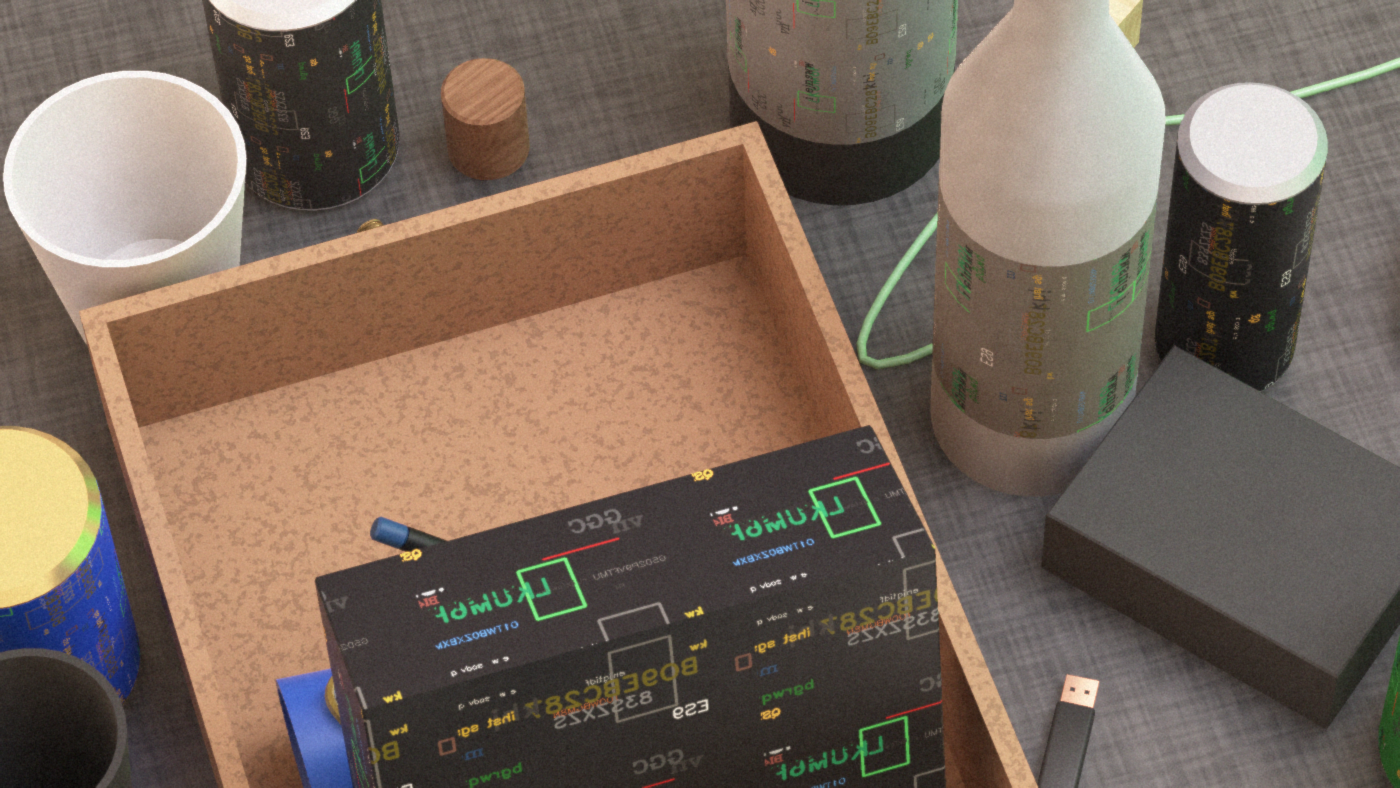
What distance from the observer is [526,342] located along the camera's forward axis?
164.9 centimetres

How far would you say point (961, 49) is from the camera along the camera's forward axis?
1.724 m

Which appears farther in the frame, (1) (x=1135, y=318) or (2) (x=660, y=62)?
(2) (x=660, y=62)

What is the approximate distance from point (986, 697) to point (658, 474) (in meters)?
0.192

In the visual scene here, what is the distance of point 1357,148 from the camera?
1693 millimetres

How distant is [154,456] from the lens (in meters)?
1.625

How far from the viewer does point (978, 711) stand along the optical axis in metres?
1.479

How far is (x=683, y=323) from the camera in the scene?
5.420 feet

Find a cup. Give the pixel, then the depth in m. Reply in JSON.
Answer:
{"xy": [127, 186], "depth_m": 1.655}

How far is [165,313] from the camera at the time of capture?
1.578 m

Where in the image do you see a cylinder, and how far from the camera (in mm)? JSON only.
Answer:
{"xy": [485, 119], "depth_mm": 1662}

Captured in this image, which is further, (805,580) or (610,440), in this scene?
(610,440)

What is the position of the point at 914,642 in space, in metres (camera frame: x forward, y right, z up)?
(1.403, 0.069, -0.080)

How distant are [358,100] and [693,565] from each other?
334 millimetres

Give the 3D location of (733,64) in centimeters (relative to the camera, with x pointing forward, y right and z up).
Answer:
(165.7, 1.3, 12.6)

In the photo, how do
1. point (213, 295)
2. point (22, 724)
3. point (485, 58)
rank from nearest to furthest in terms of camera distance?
point (22, 724) < point (213, 295) < point (485, 58)

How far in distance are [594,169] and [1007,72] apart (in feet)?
0.724

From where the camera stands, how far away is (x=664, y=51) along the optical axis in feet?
5.667

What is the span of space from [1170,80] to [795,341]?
0.677 ft
